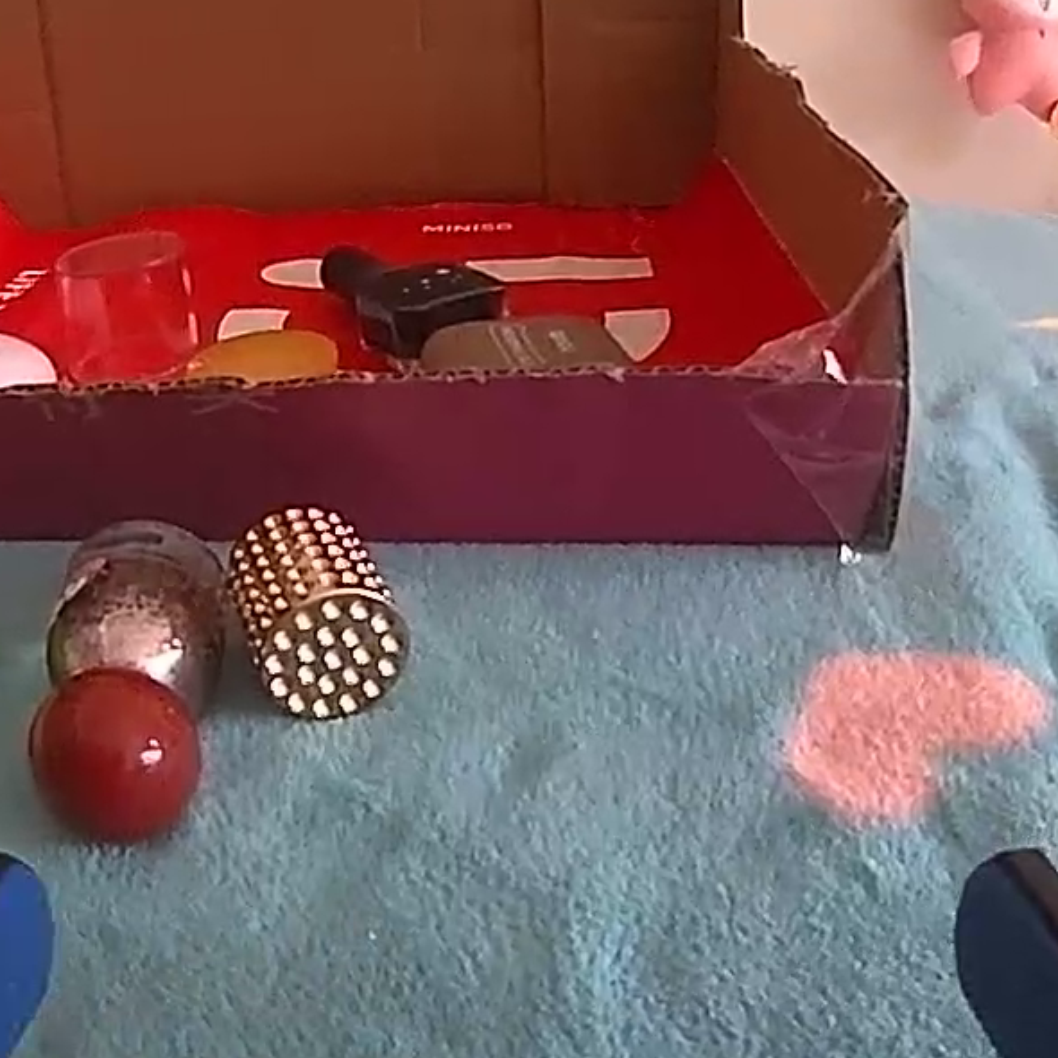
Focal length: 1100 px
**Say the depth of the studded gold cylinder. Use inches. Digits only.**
6.8

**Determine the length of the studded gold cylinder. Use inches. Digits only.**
1.4

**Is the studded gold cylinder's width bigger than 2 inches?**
no

